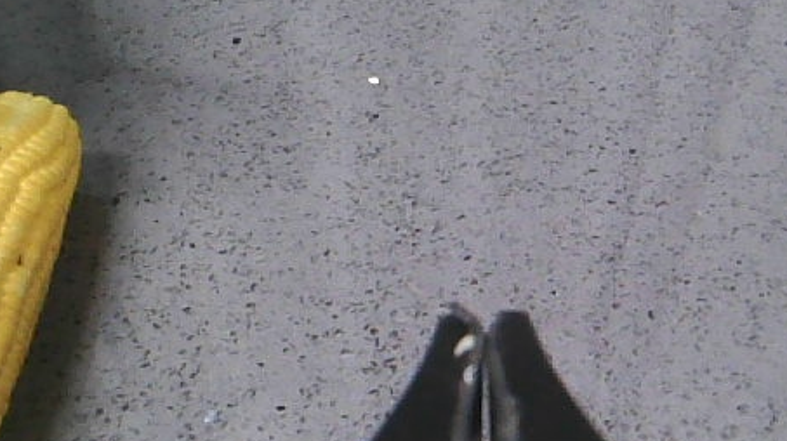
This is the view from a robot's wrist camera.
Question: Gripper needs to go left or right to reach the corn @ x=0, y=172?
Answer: left

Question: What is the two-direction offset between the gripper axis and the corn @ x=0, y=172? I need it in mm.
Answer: left by 142 and down by 27

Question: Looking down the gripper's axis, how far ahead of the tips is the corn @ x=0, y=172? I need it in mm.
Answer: 137

